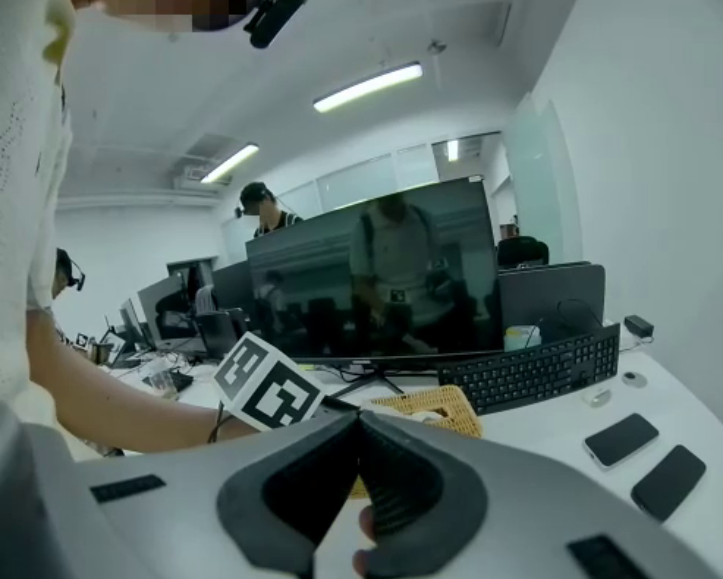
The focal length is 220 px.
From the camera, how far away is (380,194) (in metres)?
2.822

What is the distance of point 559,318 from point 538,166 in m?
2.129

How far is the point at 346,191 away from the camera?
2969 millimetres

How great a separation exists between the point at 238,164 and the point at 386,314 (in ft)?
14.417

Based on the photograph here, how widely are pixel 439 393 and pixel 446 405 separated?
3.3cm

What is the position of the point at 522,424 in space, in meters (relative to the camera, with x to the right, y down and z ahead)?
(0.304, 0.250, 0.317)

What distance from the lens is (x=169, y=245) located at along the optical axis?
125.96 inches

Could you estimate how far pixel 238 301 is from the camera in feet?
3.803

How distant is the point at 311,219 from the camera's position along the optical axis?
1.681 ft

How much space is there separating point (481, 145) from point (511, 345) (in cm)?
305.0

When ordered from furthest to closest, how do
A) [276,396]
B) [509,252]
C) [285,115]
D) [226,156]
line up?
[226,156] → [285,115] → [509,252] → [276,396]

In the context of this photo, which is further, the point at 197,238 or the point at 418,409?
the point at 197,238

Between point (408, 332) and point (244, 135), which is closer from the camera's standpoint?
point (408, 332)

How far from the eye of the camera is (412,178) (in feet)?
8.649

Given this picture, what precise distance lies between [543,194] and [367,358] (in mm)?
2343

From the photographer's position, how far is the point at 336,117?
8.867ft

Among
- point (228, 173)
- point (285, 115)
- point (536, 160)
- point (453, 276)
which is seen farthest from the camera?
point (228, 173)

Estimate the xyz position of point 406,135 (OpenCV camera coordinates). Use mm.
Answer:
(573, -1977, 2502)

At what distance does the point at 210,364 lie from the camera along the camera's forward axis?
3.041 ft

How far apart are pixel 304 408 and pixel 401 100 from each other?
343.6 cm

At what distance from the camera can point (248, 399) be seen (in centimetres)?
15.0

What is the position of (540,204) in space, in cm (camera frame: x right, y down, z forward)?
(175.2, -86.1, 176.1)

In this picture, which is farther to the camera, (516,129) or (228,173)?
(228,173)
